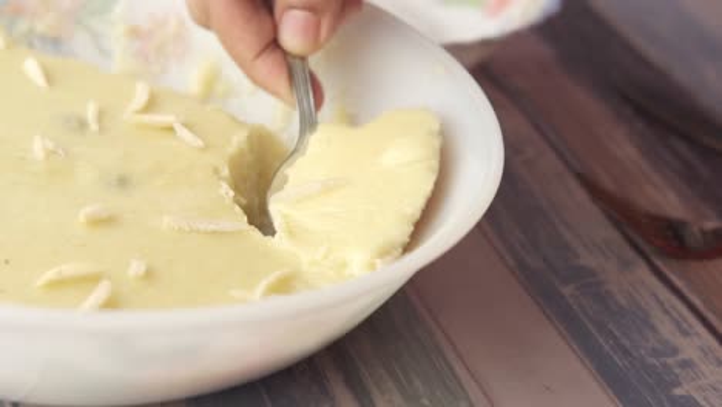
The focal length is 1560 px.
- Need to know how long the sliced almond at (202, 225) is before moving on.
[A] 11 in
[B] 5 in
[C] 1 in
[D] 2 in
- C
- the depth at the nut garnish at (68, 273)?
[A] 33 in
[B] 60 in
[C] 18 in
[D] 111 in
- C
